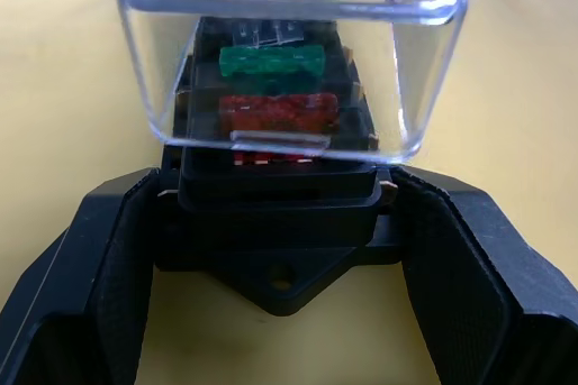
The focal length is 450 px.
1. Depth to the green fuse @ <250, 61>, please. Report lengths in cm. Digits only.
8.4
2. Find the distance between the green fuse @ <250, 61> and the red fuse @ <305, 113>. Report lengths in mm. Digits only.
15
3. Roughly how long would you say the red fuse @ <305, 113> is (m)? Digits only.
0.021
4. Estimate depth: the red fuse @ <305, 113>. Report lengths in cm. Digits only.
8.0
